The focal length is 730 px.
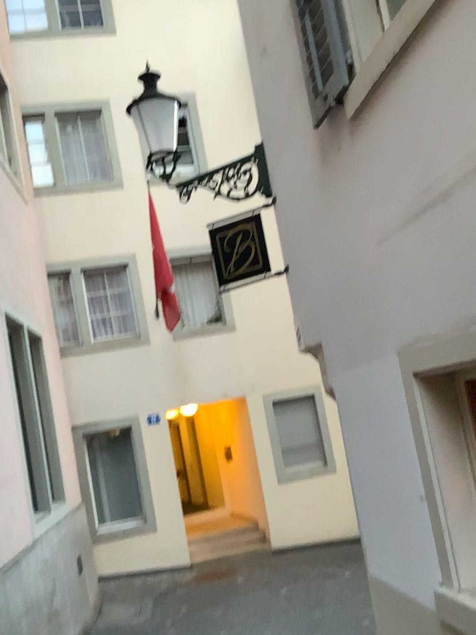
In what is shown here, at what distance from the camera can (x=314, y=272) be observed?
486 cm

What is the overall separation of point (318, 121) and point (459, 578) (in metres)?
2.46

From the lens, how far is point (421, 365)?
3268mm

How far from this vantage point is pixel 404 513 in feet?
12.6

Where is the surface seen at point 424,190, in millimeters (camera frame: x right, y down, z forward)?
(773, -524, 3063)

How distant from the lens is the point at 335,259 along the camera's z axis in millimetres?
4359

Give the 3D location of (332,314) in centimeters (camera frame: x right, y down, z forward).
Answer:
(59, -2, 459)

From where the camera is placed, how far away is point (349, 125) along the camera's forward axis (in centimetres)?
383

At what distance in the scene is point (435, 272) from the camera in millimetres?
3074

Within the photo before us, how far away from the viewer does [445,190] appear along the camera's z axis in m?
2.89

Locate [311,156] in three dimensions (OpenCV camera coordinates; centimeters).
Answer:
(44, -96, 443)

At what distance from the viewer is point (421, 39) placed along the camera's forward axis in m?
2.96

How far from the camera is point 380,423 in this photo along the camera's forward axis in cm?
393
